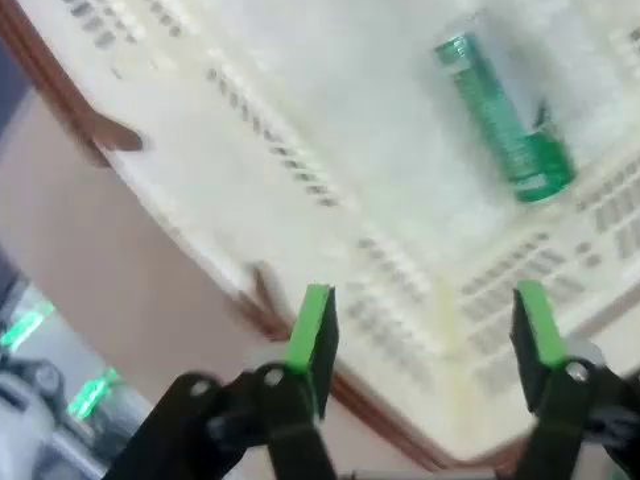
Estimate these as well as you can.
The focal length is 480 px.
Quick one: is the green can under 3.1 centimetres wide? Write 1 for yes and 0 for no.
0
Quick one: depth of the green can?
30.0 centimetres
